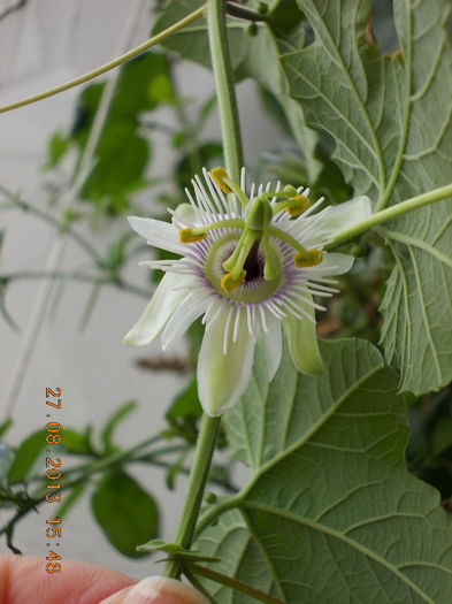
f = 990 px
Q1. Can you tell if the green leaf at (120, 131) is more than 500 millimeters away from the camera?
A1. No.

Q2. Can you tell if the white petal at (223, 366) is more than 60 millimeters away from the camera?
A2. Yes.

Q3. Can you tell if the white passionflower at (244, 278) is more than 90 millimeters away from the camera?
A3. Yes.

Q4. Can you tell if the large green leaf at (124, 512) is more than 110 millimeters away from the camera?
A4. Yes.

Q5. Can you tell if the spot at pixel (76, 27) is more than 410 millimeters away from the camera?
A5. No.

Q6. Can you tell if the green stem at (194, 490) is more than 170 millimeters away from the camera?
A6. No.

